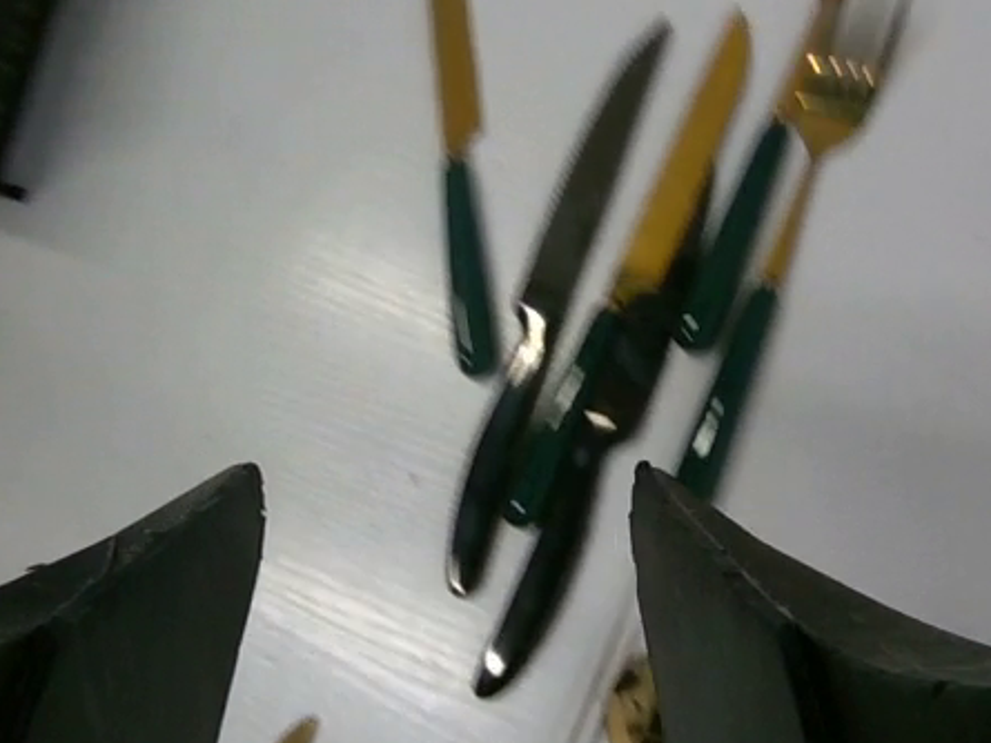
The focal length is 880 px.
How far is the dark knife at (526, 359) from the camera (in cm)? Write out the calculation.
Real span: about 20.4 cm
Edges: (450, 583), (633, 48)
Span in pixels = sqrt((633 - 450)^2 + (583 - 48)^2) = 565 px
Distance from the camera = focal length * real span / span in pixels = 880 * 20.4 / 565 = 31.8 cm
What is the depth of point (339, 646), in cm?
31.8
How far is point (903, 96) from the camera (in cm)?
29.2
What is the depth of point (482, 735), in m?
0.301
